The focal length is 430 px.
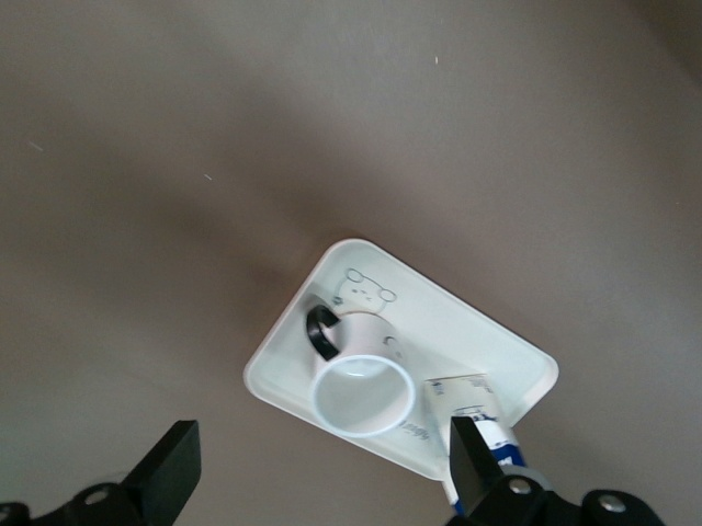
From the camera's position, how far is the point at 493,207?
0.41 metres

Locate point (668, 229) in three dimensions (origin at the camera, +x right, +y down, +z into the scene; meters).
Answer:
(0.319, -0.039, 0.428)

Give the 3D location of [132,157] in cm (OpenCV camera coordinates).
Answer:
(-19.7, -9.8, 37.4)

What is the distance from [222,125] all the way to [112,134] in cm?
9.5

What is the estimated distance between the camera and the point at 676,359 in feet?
1.62

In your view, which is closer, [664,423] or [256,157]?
[256,157]

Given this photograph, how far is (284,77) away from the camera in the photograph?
1.167 ft

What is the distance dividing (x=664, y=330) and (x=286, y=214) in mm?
438

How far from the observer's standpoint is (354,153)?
38.4 centimetres

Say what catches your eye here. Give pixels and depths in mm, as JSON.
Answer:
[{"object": "tray", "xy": [439, 316], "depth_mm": 454}]

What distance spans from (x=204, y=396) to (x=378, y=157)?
32.5 centimetres

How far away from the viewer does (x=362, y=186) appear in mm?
396

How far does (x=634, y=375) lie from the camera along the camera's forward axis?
0.50 meters

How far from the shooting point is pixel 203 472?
1.718ft

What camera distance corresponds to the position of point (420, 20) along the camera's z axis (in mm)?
345

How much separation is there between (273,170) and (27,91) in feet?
0.68

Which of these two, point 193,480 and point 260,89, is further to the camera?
point 260,89
